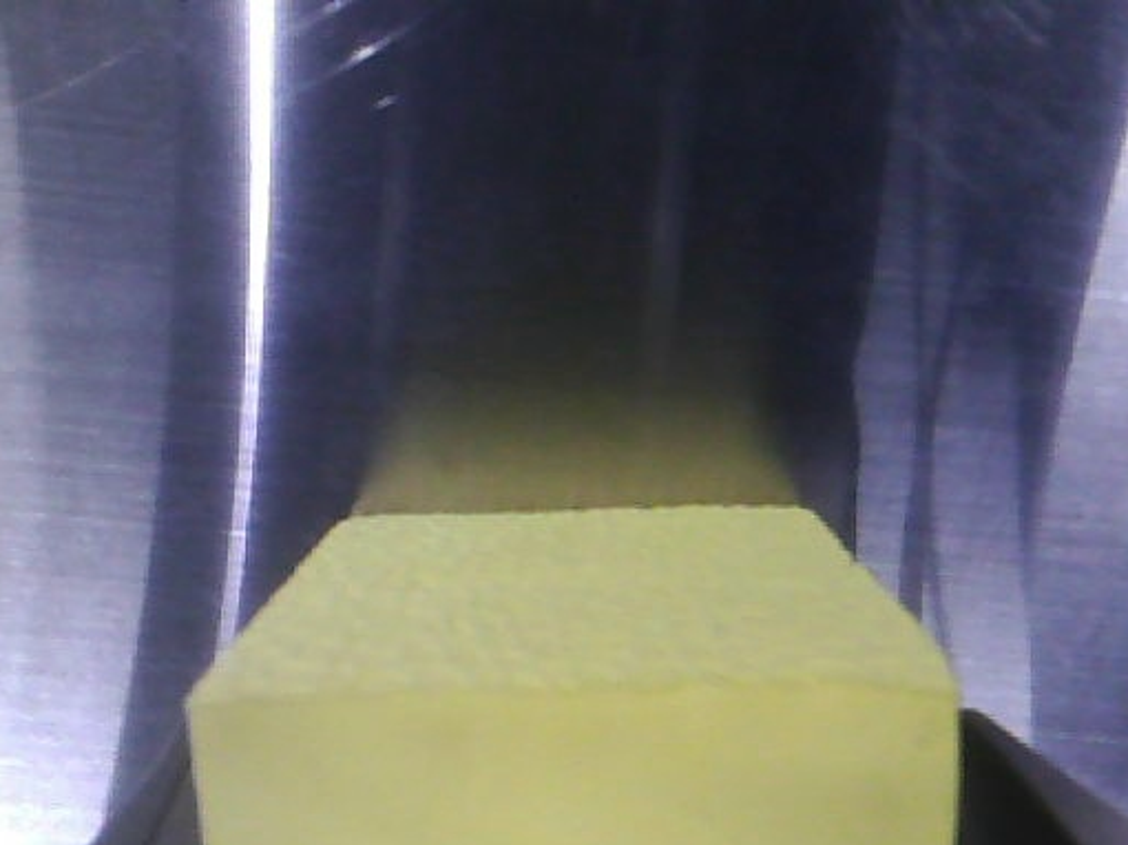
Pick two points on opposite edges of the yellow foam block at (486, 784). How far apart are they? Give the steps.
Real size ≈ 5.1 cm
Edges: (197, 784), (954, 784)
Size in pixels = 954 - 197 = 757 px
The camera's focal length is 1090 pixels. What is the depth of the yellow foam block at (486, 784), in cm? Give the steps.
Distance = focal length × real size / size in pixels = 1090 × 5.1 / 757 = 7.3 cm
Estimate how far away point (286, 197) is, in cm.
13.3
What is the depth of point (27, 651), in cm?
14.7
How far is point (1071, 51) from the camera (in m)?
0.130
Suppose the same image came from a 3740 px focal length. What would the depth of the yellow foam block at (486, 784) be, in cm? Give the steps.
Distance = focal length × real size / size in pixels = 3740 × 5.1 / 757 = 25.2 cm
